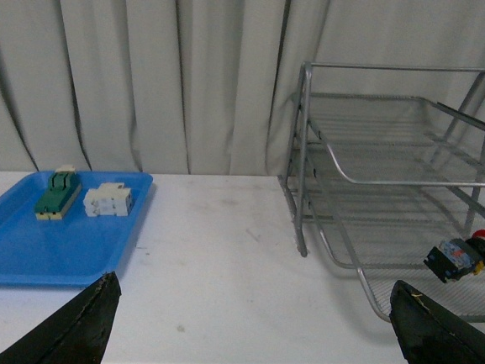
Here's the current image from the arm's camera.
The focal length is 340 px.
Suppose a sheet of paper hides the photo's right half. Would most of the blue tray at [1, 252] be hidden?

no

Would rotating the camera to the left push the blue tray at [1, 252] further from the centre of view?

no

A helper must lay a rope straight from the camera to one object. Which requires the shortest rope, the button at [455, 254] or the green terminal block at [56, 193]?

the button

Reading this image like a line of English text, which would you reach first, the button at [455, 254] or the white component?

the white component

Which would be the incorrect pick if the instruction was 'take the one on the left in this view', the white component or the button at [455, 254]?

the button

